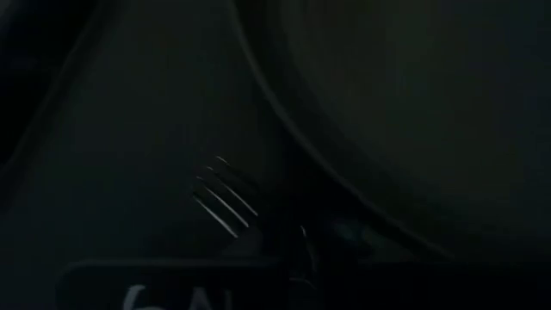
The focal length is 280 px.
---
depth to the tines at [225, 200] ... 12 cm
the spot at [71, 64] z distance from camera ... 13 cm
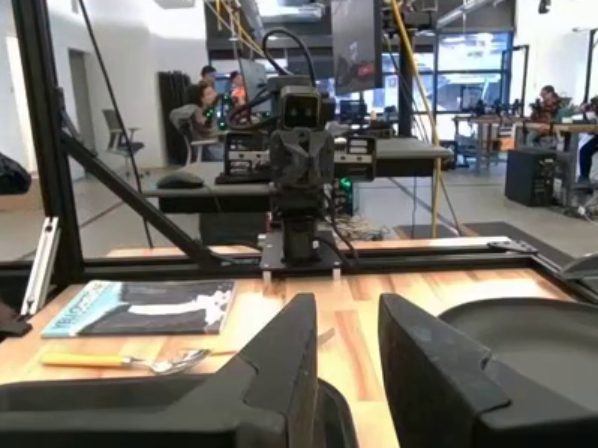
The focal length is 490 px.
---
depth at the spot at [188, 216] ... 132 cm
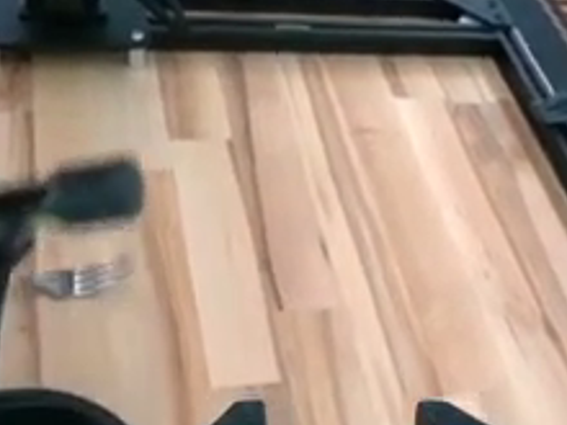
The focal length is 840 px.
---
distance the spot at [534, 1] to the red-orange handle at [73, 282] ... 228 cm
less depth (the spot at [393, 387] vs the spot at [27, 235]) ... the spot at [27, 235]
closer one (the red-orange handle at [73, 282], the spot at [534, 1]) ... the red-orange handle at [73, 282]
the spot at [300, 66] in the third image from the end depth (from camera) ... 13 cm
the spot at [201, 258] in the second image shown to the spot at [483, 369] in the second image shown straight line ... 72 cm
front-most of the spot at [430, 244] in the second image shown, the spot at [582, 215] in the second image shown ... the spot at [430, 244] in the second image shown
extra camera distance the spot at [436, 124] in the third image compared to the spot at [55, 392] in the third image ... 25 cm
